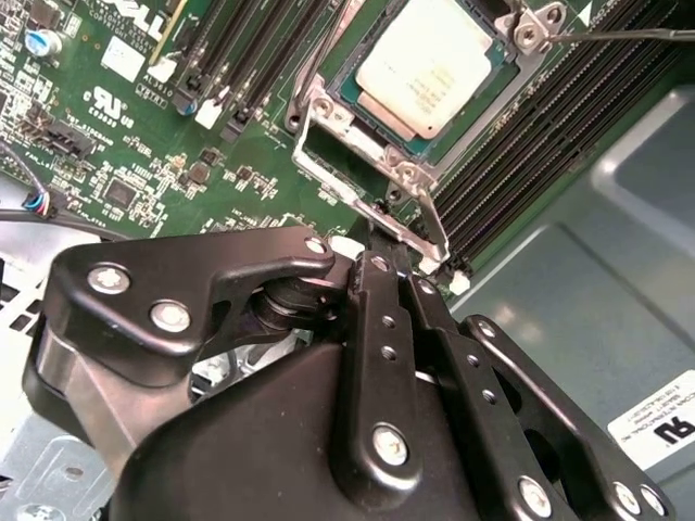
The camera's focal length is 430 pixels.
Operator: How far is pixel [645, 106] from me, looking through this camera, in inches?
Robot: Depth: 7.3 inches.
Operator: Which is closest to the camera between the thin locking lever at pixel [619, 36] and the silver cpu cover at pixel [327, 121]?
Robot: The thin locking lever is in front.
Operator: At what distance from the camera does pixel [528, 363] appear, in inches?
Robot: Roughly 4.4 inches from the viewpoint.
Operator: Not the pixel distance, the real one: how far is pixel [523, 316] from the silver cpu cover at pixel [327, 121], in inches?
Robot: Roughly 4.7 inches.
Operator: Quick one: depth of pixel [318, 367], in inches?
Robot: 3.2 inches.
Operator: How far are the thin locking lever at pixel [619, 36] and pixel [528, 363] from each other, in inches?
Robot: My estimate is 4.3 inches.
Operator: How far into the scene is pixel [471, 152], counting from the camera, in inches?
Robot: Pixel [471, 152] sits about 7.5 inches away.
